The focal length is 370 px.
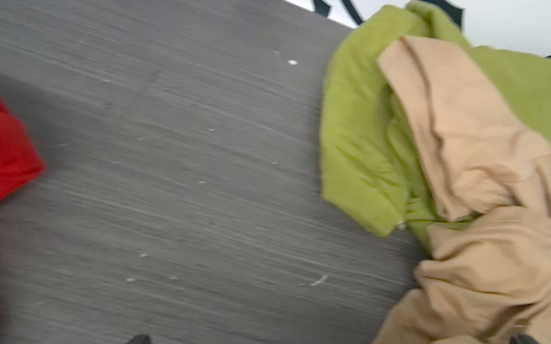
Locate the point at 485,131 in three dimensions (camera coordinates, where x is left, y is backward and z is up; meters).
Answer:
(-0.142, -0.227, 0.025)

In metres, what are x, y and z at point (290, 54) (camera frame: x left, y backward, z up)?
(-0.017, -0.374, 0.115)

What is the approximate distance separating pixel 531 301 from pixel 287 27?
33.1cm

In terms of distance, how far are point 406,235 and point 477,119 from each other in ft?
0.320

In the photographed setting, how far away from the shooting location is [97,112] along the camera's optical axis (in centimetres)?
28.4

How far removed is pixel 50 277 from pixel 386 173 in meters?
0.208

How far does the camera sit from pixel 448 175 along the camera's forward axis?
227mm

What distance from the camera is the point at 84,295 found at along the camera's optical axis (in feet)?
0.711

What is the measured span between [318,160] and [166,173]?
0.370ft

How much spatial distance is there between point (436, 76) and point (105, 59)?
10.20 inches

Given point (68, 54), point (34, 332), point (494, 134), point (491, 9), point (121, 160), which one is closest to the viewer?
point (34, 332)

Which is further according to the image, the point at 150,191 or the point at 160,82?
the point at 160,82

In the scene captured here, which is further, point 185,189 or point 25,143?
point 185,189

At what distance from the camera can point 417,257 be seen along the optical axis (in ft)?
0.868

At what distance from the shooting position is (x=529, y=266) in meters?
0.202

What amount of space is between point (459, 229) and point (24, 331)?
0.794ft

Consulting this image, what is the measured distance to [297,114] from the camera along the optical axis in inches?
12.74

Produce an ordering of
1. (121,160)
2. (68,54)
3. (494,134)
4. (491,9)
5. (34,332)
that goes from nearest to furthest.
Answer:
(34,332) < (494,134) < (121,160) < (68,54) < (491,9)

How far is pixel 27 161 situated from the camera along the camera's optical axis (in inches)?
8.71

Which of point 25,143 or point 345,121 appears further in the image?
point 345,121

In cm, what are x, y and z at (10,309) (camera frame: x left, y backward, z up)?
(12.7, -20.9, -6.2)

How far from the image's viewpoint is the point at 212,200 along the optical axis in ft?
0.855

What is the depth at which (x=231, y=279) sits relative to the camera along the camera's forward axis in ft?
0.767
